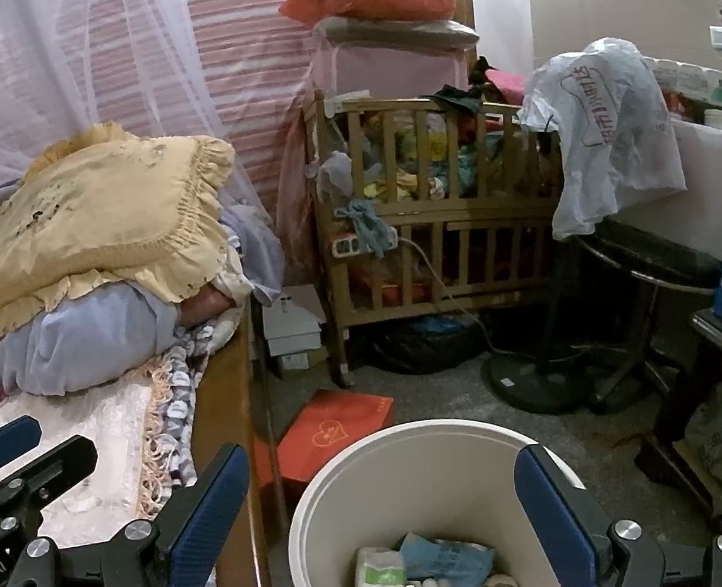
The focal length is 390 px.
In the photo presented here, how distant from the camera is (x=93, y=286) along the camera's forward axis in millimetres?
460

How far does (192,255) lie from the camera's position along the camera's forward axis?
0.512 meters

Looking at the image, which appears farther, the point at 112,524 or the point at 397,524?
the point at 397,524

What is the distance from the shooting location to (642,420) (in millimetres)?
899

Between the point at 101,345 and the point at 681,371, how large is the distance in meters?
1.511

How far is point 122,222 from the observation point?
49.5 centimetres

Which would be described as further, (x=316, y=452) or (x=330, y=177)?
(x=330, y=177)

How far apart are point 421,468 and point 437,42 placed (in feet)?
4.107

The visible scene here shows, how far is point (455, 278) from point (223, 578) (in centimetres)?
104.7

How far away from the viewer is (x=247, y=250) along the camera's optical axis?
2.662 feet

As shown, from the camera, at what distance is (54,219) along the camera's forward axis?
1.595 ft

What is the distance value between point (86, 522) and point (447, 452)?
1.298 feet

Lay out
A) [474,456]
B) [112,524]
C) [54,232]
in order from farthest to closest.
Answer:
[54,232] > [474,456] > [112,524]

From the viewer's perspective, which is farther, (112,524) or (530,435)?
(530,435)

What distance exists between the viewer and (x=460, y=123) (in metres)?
0.986

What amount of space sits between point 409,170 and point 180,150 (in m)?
0.601

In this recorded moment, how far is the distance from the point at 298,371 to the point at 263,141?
95.0cm

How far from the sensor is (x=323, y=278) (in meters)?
1.476

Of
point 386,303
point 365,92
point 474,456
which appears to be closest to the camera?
point 474,456

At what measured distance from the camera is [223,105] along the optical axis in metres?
1.411

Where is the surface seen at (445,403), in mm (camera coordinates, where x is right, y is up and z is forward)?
(248, -320, 1099)

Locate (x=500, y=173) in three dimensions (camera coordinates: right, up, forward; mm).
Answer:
(403, 361, 1060)

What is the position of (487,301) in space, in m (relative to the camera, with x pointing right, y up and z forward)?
(0.403, -0.020, 1.198)
